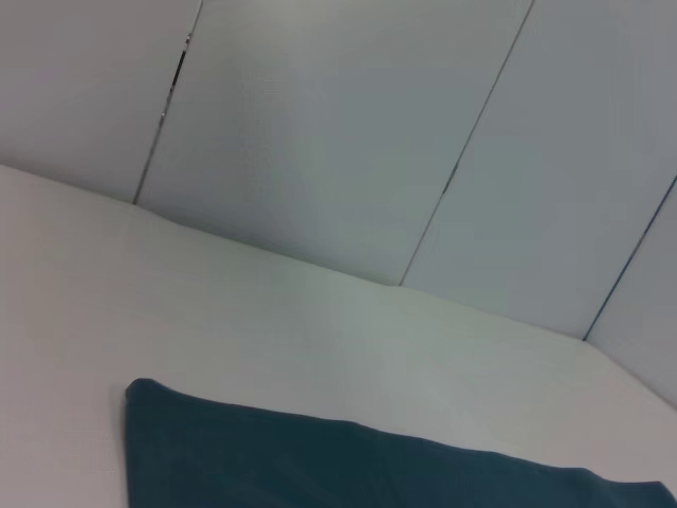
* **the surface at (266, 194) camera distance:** 85.3 centimeters.
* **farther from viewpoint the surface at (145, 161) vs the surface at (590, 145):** The surface at (590, 145).
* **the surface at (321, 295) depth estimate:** 77.6 centimeters.
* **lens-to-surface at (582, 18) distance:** 88.1 centimeters.
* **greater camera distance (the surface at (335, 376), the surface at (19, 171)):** The surface at (19, 171).
